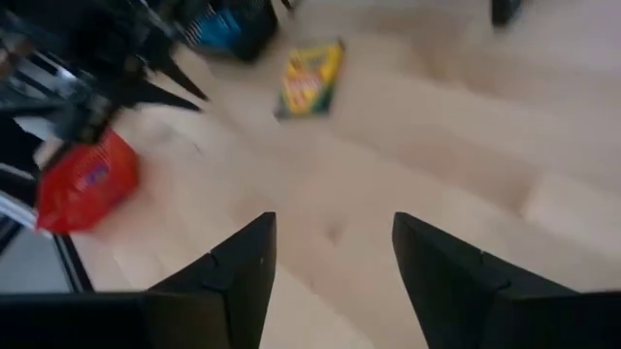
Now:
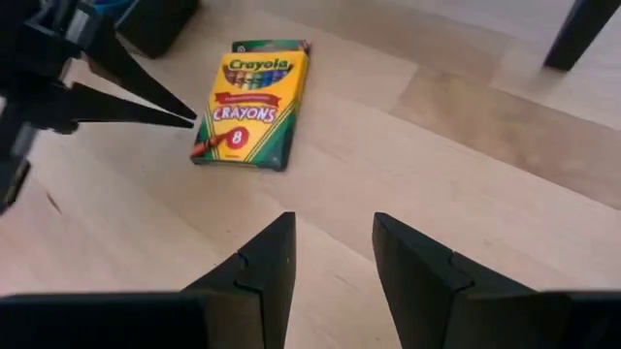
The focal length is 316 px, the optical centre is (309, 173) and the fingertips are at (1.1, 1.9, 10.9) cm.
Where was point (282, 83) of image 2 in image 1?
[325, 66]
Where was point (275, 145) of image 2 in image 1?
[321, 100]
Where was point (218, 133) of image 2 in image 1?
[289, 98]
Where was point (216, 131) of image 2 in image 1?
[288, 97]
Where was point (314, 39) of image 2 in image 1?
[347, 37]
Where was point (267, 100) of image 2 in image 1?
[317, 77]
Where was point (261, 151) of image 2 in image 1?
[313, 105]
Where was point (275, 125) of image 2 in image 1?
[320, 90]
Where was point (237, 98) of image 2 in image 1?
[299, 78]
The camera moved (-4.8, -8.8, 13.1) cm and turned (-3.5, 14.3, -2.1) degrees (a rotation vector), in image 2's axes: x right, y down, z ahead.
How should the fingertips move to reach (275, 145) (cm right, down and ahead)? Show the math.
Same point in image 1: (321, 100)
Lens distortion: small
With the camera's turn undone = (321, 100) rotated by (3.5, -14.3, 2.1) degrees = (244, 76)
Parallax in y = 76 − 145 = -69 px
Pixels from centre = 76 − 173 = -97 px
Depth = (focal length × move down − pixels from centre × move ahead) ÷ parallax = (316 × (-8.8) − (-97) × 13.1) ÷ (-69) = (-2780.8 − (-1270.7)) ÷ (-69) = -1510.1 ÷ (-69) = 21.9 cm
Right of the camera = (x − centre x) × depth ÷ focal length = (275 − 309) × 21.9 ÷ 316 = -2.4 cm
Down from the camera = (y − centre y) × depth ÷ focal length = (145 − 173) × 21.9 ÷ 316 = -1.9 cm
From the fingertips = (right, down, depth) − fingertips = (-2.4, -1.9, 21.9) − (1.1, 1.9, 10.9) = (-3.5, -3.8, 11.0) cm
Would the fingertips close on that exact spot? no
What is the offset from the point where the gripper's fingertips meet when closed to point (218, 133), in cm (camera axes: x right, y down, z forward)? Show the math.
Same point in image 1: (289, 98)
Lens distortion: small
With the camera's turn undone = (289, 98) rotated by (3.5, -14.3, 2.1) degrees = (209, 71)
Parallax in y = 71 − 133 = -62 px
Pixels from centre = 71 − 173 = -102 px
Depth = (focal length × move down − pixels from centre × move ahead) ÷ parallax = (316 × (-8.8) − (-102) × 13.1) ÷ (-62) = (-2780.8 − (-1336.2)) ÷ (-62) = -1444.6 ÷ (-62) = 23.3 cm
Right of the camera = (x − centre x) × depth ÷ focal length = (218 − 309) × 23.3 ÷ 316 = -6.7 cm
Down from the camera = (y − centre y) × depth ÷ focal length = (133 − 173) × 23.3 ÷ 316 = -2.9 cm
From the fingertips = (right, down, depth) − fingertips = (-6.7, -2.9, 23.3) − (1.1, 1.9, 10.9) = (-7.8, -4.8, 12.4) cm
Would the fingertips close on that exact spot? no
